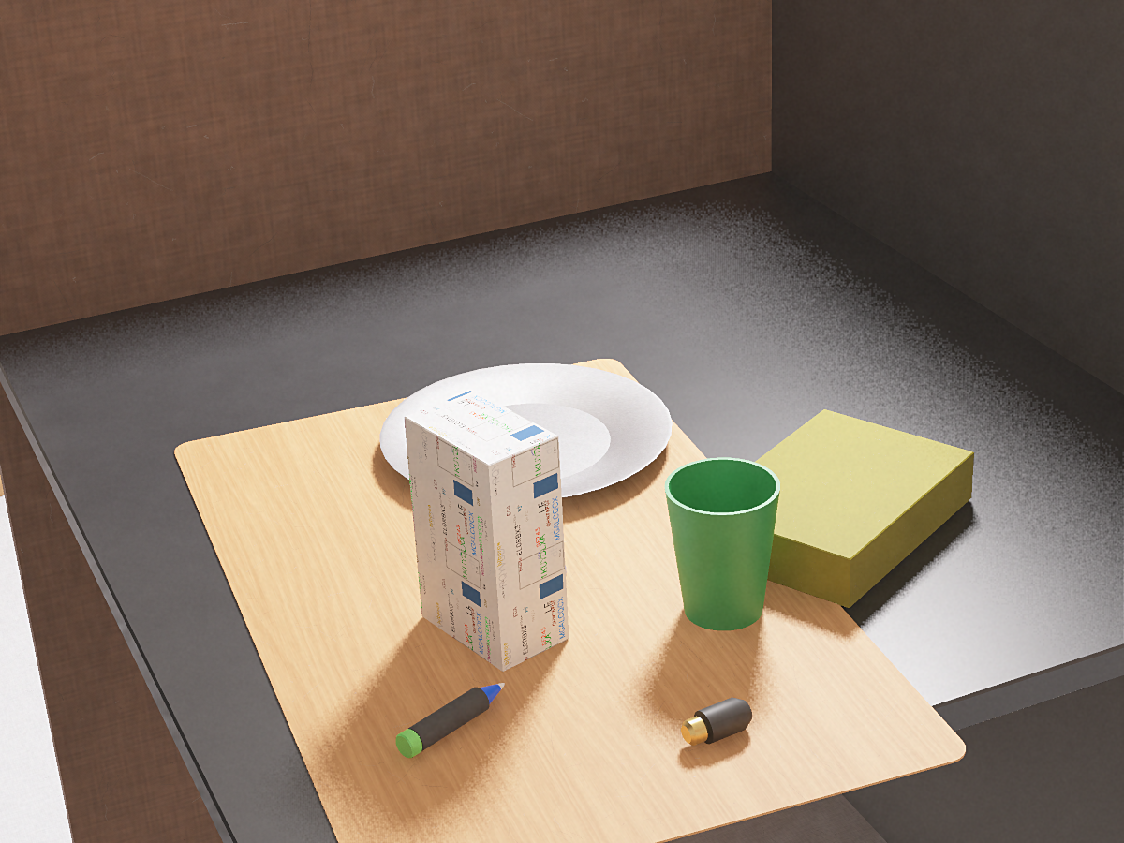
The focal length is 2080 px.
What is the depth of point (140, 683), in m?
2.26
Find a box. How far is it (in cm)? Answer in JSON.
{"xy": [857, 502], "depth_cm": 158.5}
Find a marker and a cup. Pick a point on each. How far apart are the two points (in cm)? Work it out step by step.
Marker: at (446, 719), depth ~ 140.8 cm
Cup: at (722, 542), depth ~ 146.9 cm
Difference in the image plane ~ 22.4 cm
Depth difference = 146.9 - 140.8 = 6.1 cm
Straight-line distance = sqrt(difference in the image plane**2 + depth difference**2) = sqrt(22.4**2 + 6.1**2) = 23.2 cm
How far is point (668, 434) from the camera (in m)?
1.75
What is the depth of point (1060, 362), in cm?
187.7
